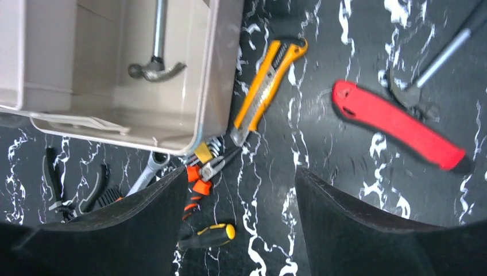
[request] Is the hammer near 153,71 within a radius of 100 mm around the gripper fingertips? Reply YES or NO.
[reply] NO
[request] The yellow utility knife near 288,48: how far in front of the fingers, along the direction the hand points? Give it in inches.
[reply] 7.2 in
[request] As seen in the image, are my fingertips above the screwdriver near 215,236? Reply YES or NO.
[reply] YES
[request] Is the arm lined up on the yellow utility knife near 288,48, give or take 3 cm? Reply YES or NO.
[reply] NO
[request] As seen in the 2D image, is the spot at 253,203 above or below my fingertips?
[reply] below
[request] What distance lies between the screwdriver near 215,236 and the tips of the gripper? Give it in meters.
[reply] 0.198 m
